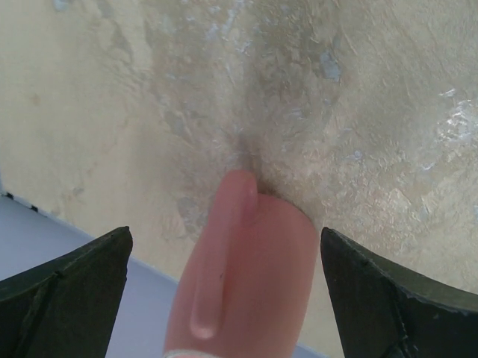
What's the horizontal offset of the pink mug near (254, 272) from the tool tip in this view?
1.4 centimeters right or so.

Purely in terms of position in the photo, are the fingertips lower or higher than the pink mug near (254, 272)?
In the photo, the fingertips appear higher than the pink mug near (254, 272).

